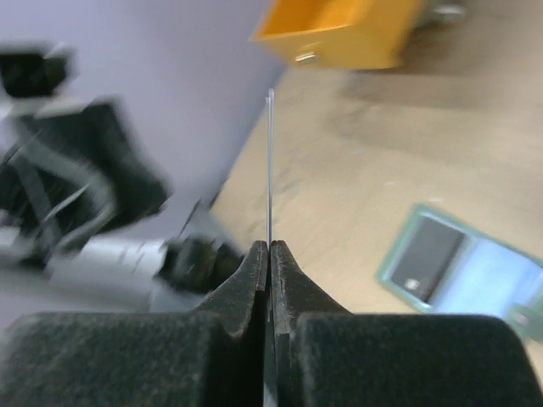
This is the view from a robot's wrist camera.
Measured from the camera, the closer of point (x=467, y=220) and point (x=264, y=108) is point (x=467, y=220).
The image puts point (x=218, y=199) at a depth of 83 cm.
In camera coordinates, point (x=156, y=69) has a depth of 73 cm.
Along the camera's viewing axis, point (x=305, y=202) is 61 cm out.
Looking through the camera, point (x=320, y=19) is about 58 cm away.
